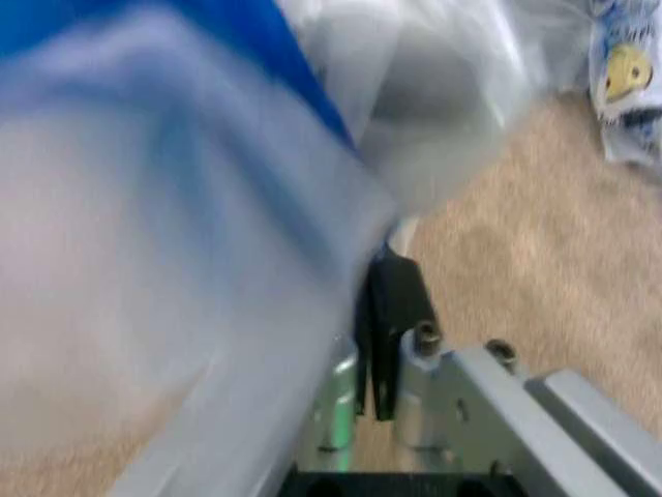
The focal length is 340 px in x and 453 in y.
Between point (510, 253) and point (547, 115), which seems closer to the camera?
point (510, 253)

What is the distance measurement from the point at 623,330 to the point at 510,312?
6.96 inches

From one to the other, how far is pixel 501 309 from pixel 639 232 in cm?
32.2

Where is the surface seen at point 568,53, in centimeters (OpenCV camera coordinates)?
(44.2, -27.4, 61.8)

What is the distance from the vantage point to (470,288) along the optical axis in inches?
18.13

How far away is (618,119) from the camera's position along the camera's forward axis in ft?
1.950

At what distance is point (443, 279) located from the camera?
46.0 centimetres

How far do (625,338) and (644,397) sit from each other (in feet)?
0.201

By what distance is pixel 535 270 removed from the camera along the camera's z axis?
487 millimetres

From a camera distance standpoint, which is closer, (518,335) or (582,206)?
(518,335)

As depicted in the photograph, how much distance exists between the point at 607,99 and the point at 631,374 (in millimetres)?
355

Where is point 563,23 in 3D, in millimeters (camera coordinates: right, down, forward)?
(421, -307, 602)

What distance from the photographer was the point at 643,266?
535mm

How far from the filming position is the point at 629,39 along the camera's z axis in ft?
1.814

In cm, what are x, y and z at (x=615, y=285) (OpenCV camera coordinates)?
(43.6, 4.0, 50.9)

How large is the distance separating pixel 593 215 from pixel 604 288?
104 millimetres

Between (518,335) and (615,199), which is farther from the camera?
(615,199)

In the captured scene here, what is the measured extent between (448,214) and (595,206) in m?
0.284

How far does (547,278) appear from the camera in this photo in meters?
0.486

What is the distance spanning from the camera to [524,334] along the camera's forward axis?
44.7 centimetres

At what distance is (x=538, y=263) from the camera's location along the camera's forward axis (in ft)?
1.616
